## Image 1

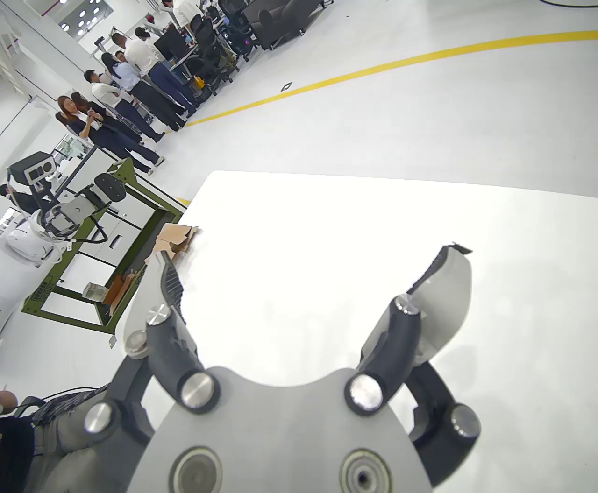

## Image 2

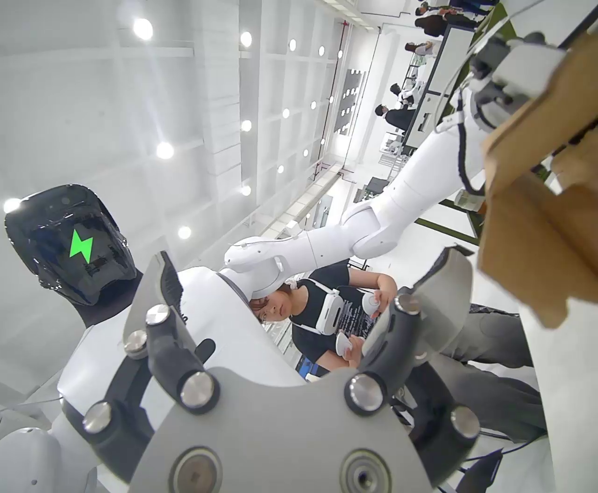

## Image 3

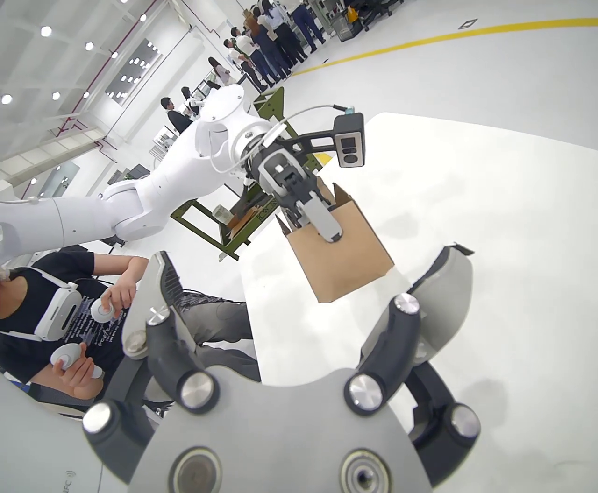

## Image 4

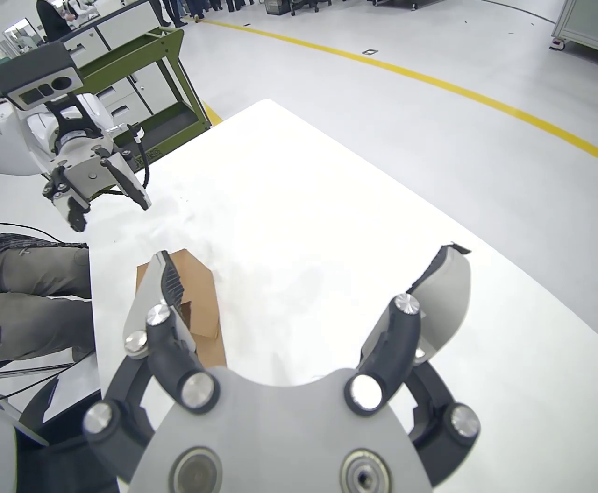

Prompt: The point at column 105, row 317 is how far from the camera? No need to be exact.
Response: 393 mm

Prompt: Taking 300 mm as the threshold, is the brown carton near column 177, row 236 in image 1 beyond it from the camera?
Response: yes

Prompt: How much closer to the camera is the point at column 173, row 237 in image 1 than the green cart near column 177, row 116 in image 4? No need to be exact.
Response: 478 mm

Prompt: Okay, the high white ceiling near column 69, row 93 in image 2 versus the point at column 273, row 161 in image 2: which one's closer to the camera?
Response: the high white ceiling near column 69, row 93 in image 2

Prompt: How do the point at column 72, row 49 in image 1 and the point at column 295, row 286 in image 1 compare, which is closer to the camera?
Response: the point at column 295, row 286 in image 1

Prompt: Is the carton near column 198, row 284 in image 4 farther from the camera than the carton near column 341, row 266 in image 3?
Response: yes

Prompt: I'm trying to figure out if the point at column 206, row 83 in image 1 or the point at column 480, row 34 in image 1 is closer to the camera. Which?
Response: the point at column 480, row 34 in image 1

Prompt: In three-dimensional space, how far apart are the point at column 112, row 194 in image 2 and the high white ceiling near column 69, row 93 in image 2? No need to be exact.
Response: 1533 mm

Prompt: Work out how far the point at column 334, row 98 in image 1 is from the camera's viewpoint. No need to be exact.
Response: 1762 mm

